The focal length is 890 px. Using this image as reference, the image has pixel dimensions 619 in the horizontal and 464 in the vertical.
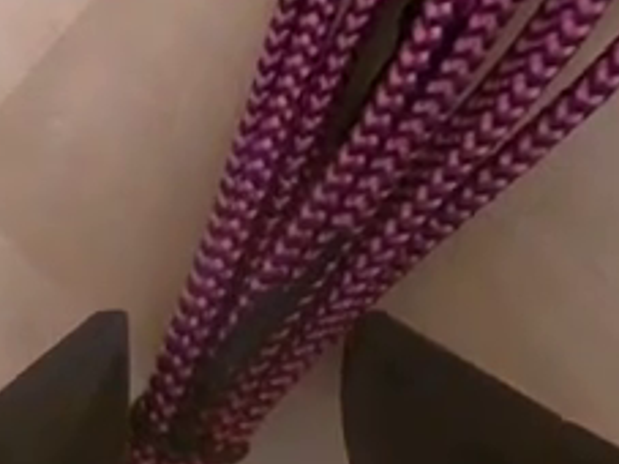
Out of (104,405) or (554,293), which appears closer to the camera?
(104,405)

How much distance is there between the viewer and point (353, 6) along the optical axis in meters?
0.093

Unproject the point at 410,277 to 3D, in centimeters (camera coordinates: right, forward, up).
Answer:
(1.1, 10.7, -0.5)

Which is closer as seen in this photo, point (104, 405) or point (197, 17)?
point (104, 405)

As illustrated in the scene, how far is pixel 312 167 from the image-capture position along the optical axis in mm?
97

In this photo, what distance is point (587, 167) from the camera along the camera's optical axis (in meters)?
0.103

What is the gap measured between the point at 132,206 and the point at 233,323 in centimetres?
2.1

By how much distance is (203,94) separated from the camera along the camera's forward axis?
0.104 meters

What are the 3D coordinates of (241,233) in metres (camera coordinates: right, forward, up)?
(-0.008, 0.095, 0.000)

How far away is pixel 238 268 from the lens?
0.321 ft

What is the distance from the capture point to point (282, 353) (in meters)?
0.101

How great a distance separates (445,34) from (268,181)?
0.023 metres

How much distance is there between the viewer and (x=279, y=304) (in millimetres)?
98

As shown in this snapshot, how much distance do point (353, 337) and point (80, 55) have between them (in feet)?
0.153

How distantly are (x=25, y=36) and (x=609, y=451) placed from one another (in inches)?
3.03

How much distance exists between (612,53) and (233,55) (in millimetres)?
40

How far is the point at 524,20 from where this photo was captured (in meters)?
0.098

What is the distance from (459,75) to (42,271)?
5.7 centimetres

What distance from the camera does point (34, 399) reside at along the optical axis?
75mm

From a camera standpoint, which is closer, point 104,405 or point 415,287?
point 104,405

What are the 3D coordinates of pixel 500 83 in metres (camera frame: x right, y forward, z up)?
(0.018, 0.092, 0.015)
